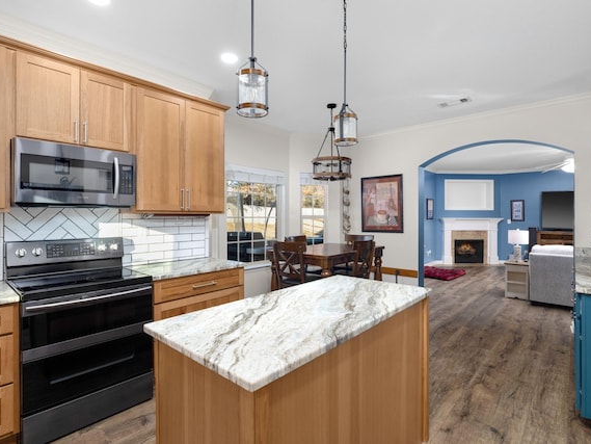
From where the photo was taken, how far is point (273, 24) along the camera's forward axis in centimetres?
237

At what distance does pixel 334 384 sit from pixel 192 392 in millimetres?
470

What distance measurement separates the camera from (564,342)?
3459 millimetres

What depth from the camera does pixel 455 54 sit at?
2.85 m

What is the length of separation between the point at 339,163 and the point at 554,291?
141 inches

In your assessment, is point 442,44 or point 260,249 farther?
point 260,249

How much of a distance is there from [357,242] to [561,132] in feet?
8.65

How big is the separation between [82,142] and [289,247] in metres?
2.14

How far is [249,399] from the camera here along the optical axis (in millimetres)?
842

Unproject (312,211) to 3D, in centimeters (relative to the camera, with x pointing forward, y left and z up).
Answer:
(561, -28, 18)

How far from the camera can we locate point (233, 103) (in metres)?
4.00

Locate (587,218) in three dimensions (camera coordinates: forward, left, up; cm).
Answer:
(365, -315, 3)

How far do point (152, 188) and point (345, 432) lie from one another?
88.7 inches

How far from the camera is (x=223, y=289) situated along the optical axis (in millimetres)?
2839

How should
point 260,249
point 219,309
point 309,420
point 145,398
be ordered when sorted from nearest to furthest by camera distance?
1. point 309,420
2. point 219,309
3. point 145,398
4. point 260,249

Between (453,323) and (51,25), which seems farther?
(453,323)

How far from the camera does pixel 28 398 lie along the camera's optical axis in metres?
1.79

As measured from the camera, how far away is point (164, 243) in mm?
3090

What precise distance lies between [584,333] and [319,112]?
3.48 metres

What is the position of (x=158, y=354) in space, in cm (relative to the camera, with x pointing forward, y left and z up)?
(123, 51, -49)

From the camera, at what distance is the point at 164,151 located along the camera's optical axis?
275 cm

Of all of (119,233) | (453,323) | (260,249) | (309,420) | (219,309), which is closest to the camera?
(309,420)

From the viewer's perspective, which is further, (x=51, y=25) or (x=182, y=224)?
(x=182, y=224)
